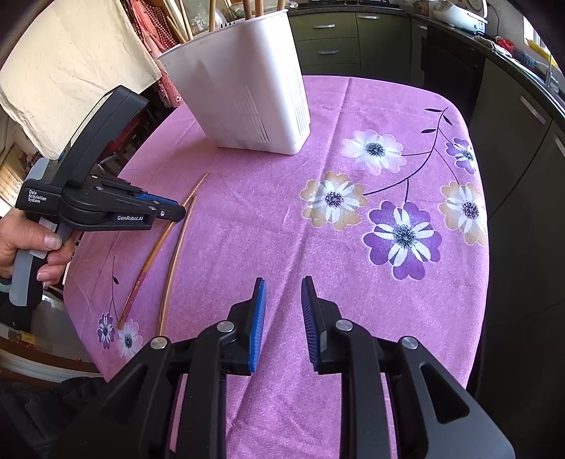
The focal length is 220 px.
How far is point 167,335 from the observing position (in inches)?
6.80

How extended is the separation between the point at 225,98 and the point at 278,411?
0.28m

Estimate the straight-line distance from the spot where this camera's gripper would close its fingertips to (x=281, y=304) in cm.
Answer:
4.1

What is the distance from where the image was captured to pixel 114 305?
204 millimetres

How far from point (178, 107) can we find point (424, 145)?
518 millimetres

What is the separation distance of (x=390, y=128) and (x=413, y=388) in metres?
0.27

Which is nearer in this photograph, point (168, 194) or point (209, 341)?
point (209, 341)

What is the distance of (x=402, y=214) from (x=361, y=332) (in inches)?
5.46

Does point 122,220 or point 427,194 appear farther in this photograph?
point 427,194

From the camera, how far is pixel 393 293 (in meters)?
0.15

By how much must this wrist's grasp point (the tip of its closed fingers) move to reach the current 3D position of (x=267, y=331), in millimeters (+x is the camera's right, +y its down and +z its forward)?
(-11, 40, 28)

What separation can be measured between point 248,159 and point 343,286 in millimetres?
183

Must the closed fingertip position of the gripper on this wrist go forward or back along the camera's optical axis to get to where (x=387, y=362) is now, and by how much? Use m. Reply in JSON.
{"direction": "back", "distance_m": 0.067}

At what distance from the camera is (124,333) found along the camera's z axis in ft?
0.60

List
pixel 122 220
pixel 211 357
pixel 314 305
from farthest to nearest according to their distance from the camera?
pixel 122 220
pixel 314 305
pixel 211 357

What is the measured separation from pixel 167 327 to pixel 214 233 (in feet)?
0.35

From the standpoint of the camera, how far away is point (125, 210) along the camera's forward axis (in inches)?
5.04

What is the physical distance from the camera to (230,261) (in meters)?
0.19

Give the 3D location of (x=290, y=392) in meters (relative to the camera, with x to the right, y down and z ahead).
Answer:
(0.007, 0.119, 0.130)

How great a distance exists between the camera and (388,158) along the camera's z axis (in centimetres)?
20.5

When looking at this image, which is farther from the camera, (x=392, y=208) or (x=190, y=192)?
(x=190, y=192)

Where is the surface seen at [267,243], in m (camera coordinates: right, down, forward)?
(-0.011, 0.009, 0.193)

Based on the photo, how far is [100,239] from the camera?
27.3 centimetres

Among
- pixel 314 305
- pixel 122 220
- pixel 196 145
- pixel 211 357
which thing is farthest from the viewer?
pixel 196 145

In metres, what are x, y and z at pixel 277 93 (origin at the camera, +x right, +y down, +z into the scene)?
(-0.003, -0.123, 0.164)

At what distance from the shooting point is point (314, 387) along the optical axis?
128mm

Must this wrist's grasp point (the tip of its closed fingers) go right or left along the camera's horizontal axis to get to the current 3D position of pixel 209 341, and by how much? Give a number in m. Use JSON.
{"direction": "left", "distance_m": 0.027}
